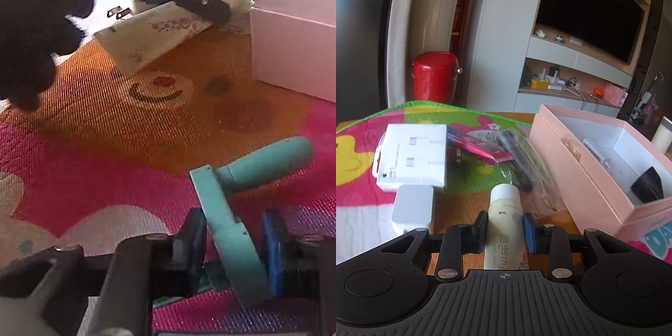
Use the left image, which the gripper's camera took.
I'd like the distance from the camera to pixel x=65, y=108. Answer: ~26.9 cm
I'd like the distance from the camera to pixel x=208, y=317. Answer: ~15.0 cm
I'd like the distance from the camera to the teal handle at x=228, y=224. Answer: ~12.5 cm
I'd like the distance from the camera to pixel x=211, y=102. Answer: ~25.0 cm
